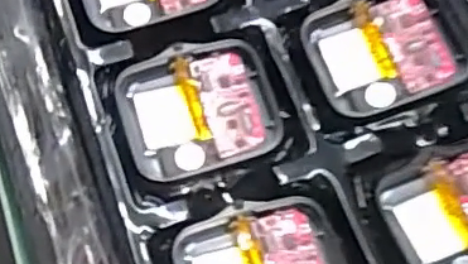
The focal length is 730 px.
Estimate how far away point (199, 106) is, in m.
0.20
